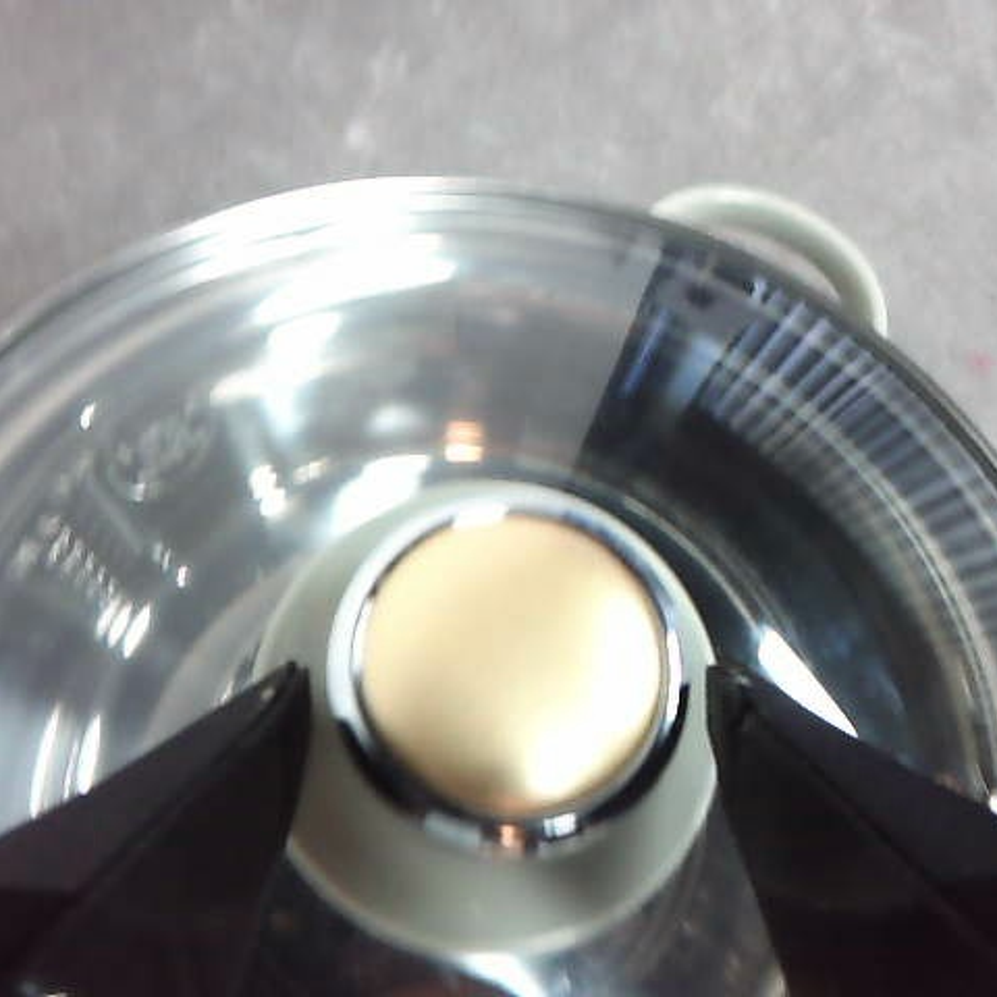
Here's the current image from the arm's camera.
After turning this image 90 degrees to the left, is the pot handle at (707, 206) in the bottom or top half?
top
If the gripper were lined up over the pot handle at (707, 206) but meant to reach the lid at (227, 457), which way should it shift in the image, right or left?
left
